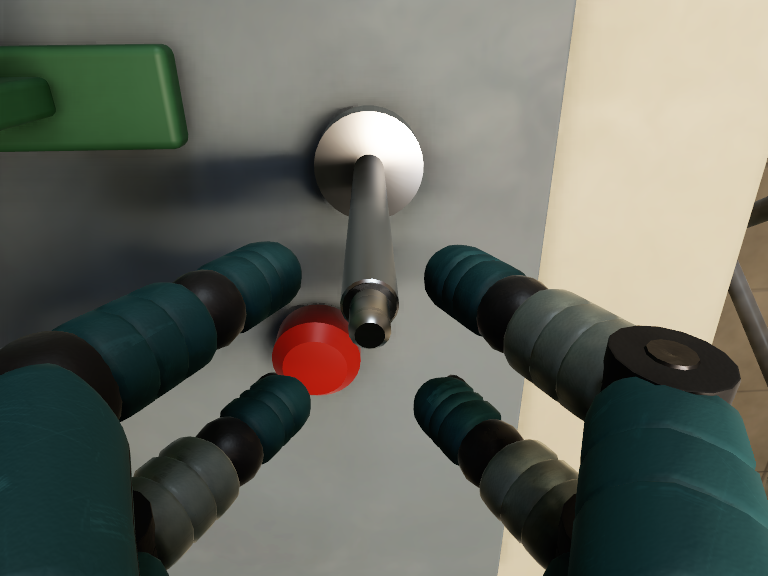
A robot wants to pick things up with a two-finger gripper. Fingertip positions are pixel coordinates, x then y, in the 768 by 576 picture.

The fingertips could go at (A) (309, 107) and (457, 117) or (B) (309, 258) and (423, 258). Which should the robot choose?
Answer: B

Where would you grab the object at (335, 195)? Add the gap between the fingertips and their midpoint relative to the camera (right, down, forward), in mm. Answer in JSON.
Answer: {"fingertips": [[293, 263], [438, 262]], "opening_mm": 34, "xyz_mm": [-4, -6, 120]}

